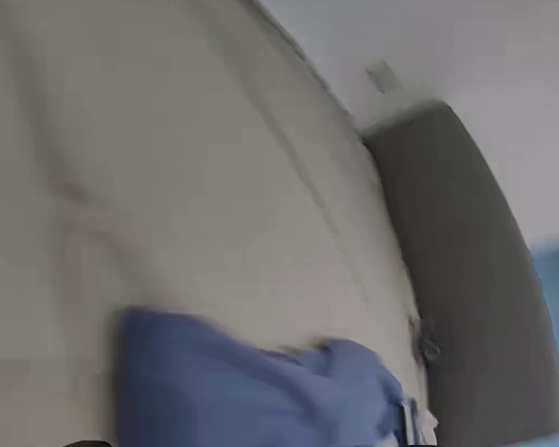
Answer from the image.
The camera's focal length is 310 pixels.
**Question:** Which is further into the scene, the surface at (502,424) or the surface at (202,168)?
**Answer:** the surface at (502,424)

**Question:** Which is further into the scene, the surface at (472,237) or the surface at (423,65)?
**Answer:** the surface at (423,65)

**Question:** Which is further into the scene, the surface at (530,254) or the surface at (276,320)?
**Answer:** the surface at (530,254)

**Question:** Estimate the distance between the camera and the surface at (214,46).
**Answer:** roughly 18.3in

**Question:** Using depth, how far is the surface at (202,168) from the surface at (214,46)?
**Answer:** roughly 11.3in

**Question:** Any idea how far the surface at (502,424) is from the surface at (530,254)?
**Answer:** roughly 23.6in

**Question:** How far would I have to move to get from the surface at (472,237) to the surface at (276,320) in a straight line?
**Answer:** roughly 42.2in

